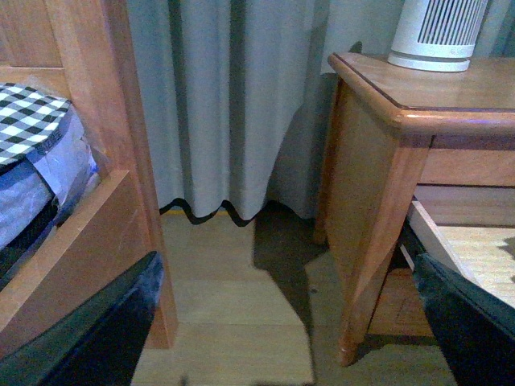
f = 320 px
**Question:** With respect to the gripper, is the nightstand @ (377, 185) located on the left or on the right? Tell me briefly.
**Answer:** Right!

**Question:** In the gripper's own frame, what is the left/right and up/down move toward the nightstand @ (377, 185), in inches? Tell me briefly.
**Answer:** You'd move 5.8 inches to the right and 4.9 inches down.

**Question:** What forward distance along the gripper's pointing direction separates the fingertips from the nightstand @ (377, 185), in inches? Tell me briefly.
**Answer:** 11.4 inches more.

